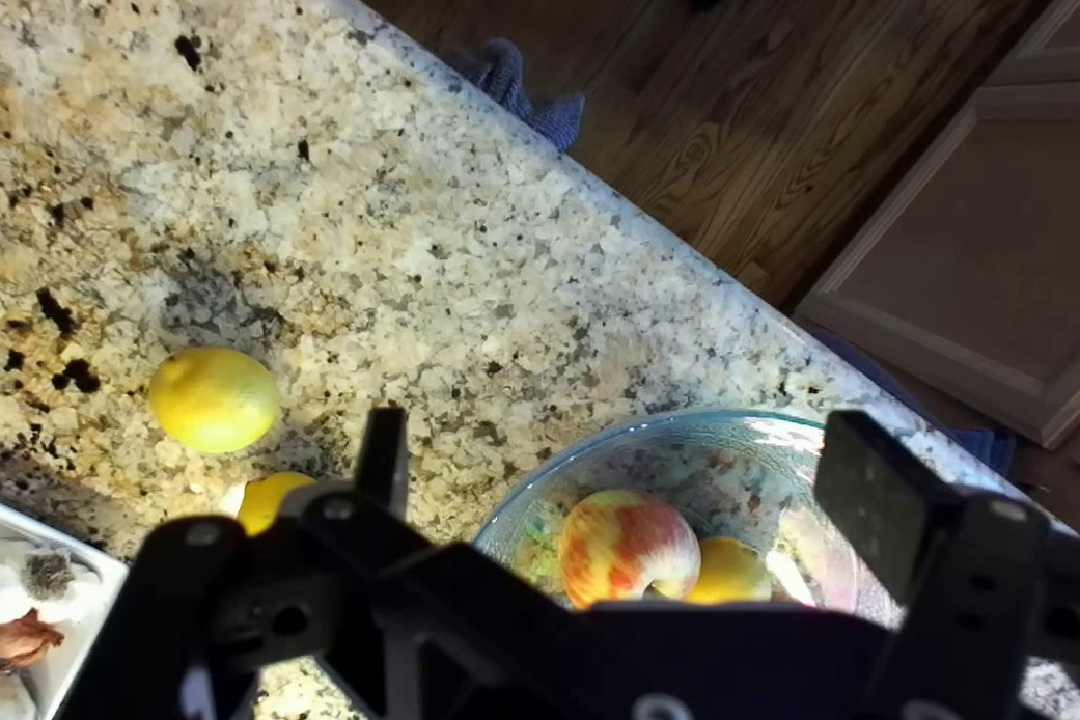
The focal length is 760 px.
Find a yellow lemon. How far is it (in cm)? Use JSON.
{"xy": [214, 397], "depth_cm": 40.9}
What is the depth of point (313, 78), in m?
0.417
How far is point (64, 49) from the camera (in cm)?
40.8
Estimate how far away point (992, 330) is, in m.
1.125
